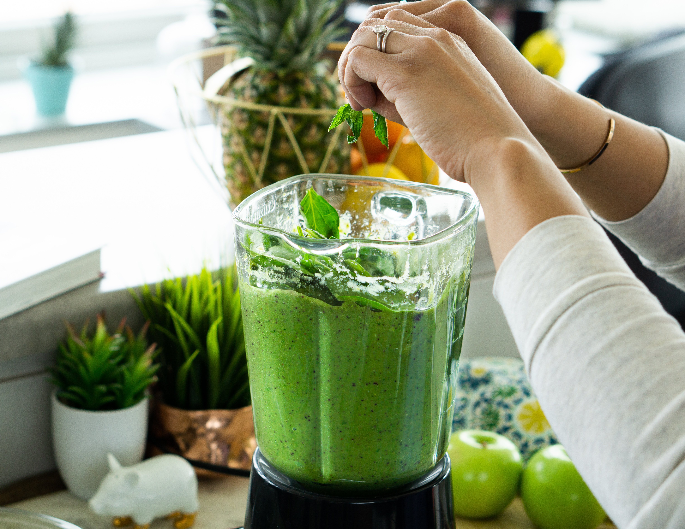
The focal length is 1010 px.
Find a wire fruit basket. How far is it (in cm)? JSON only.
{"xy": [226, 125], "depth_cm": 107.9}
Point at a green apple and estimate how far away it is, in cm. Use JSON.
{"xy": [483, 473], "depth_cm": 88.8}
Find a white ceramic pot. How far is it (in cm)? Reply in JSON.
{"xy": [96, 442], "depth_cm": 89.7}
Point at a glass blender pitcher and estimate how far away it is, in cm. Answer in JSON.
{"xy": [354, 330], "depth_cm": 66.6}
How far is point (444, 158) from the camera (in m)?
0.664
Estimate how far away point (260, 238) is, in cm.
66.7
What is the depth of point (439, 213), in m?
0.736
